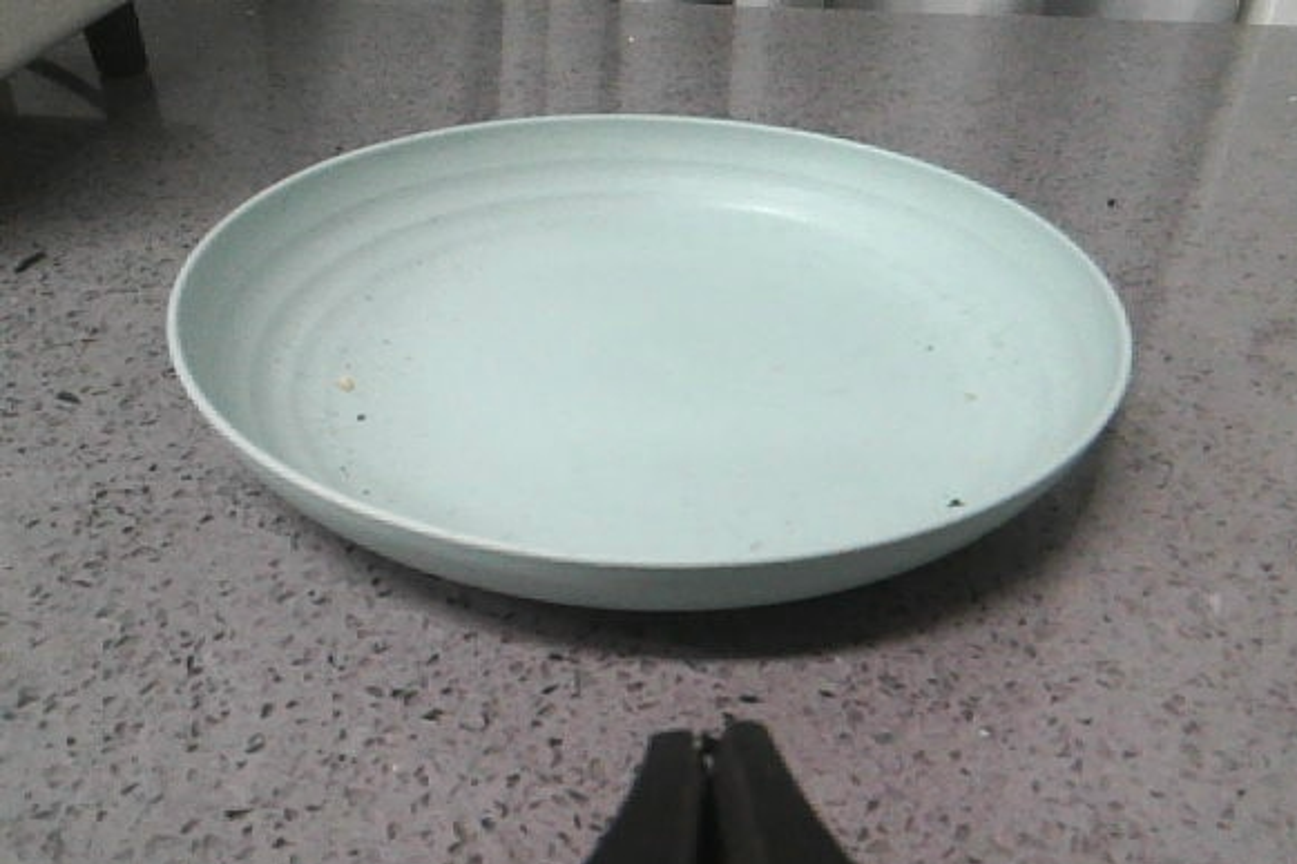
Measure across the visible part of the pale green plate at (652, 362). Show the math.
Actual span ≈ 18.2 cm
Edges: (175, 362), (1128, 362)
Apparent span = 1128 - 175 = 953 px
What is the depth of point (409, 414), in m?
0.236
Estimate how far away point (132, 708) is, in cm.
17.2
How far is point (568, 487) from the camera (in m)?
0.219
